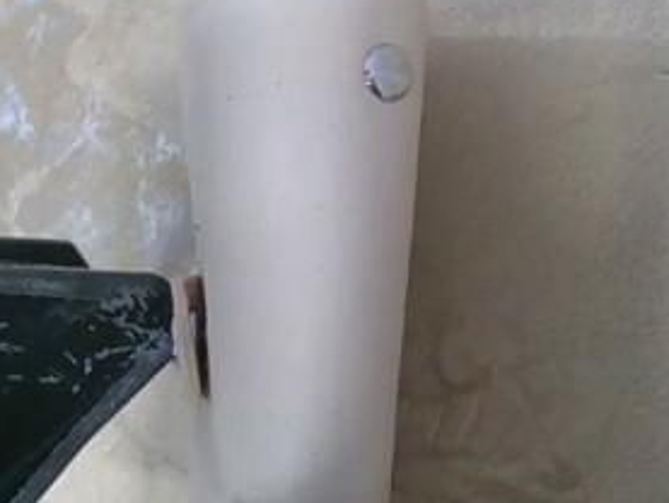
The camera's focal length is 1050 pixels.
The camera sees the small metal stud at (390, 73) at a depth of 132 millimetres.
The z-distance from the camera to the surface at (472, 90) is 177 millimetres.
The range from the camera to the surface at (600, 342) is 158 millimetres.
The picture puts the surface at (332, 3) at a depth of 131 millimetres.
Measured in 3D, the distance from the surface at (332, 3) to the surface at (143, 243) is 122 millimetres.
